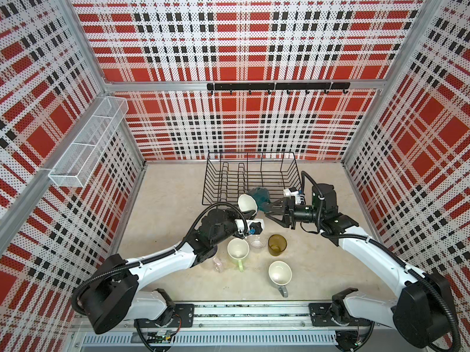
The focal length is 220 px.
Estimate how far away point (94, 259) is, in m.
0.862
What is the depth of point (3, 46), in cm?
53.2
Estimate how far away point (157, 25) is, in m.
0.761
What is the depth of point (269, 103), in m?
1.009
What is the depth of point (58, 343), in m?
0.686
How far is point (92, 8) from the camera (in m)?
0.722
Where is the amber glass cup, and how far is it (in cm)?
(277, 244), 90.1 cm
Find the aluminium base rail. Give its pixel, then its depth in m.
(217, 325), 0.746 m
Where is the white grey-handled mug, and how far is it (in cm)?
(280, 273), 85.1 cm
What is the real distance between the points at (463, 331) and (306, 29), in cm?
108.2
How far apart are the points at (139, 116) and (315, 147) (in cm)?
95.3
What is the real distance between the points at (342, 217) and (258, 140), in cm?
70.0
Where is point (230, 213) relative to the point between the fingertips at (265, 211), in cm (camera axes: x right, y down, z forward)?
-11.9, 0.3, -2.9
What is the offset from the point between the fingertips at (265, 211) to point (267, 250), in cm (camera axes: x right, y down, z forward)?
2.9, 17.9, 13.9
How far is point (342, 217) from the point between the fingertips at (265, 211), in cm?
24.2
